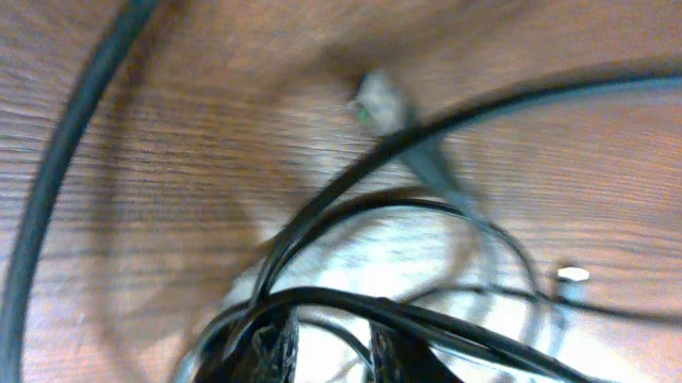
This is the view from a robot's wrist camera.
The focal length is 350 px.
From where this photo was taken, how far away is the spot at pixel (250, 109) (cm)? Don't use digits. nine centimetres
I need to know: is the spot at pixel (584, 155) nearer the camera than the spot at pixel (614, 332) is? yes
Depth difference? the spot at pixel (572, 72) vs. the spot at pixel (273, 54). (in cm) Don't use digits. four centimetres
Okay, the spot at pixel (568, 213) versus the spot at pixel (491, 201): which one's closer to the camera? the spot at pixel (491, 201)
Measure how far the spot at pixel (250, 109) and the spot at pixel (572, 72) are from each other. (in cm) Don't use digits. twelve centimetres
